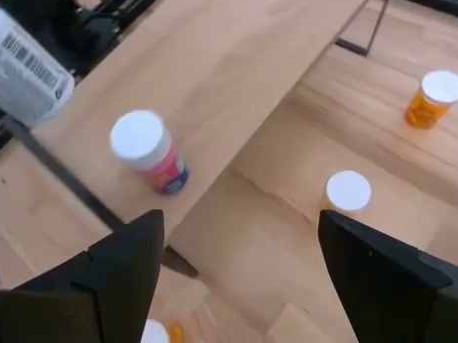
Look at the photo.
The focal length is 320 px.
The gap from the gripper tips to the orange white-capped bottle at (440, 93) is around 14.4 inches.
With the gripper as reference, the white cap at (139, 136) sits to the left.
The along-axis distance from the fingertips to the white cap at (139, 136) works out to 4.6 inches.
